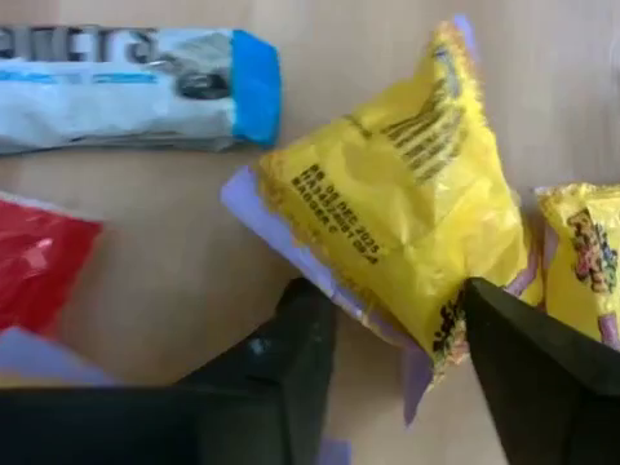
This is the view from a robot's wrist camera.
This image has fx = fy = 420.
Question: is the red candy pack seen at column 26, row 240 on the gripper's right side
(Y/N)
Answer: N.

